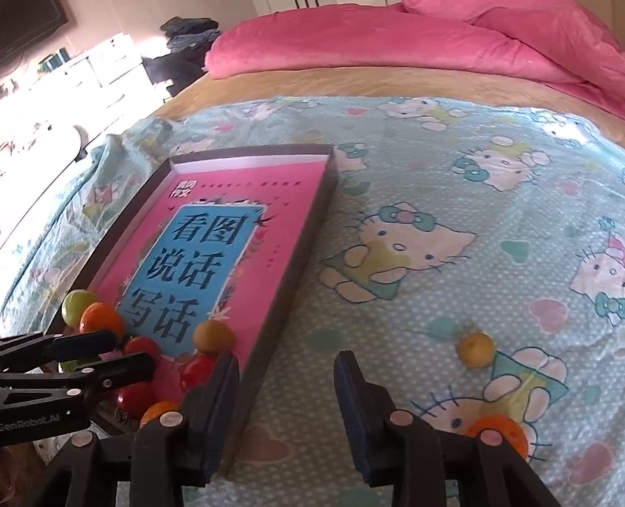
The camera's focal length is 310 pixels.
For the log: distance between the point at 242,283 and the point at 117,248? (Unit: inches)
Approx. 7.0in

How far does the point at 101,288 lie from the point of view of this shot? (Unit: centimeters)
Approx. 27.3cm

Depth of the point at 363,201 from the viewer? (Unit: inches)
Approx. 11.2in

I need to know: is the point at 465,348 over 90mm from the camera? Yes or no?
Yes

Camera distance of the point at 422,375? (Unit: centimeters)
Approx. 17.4cm

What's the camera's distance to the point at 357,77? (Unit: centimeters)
Approx. 51.0cm

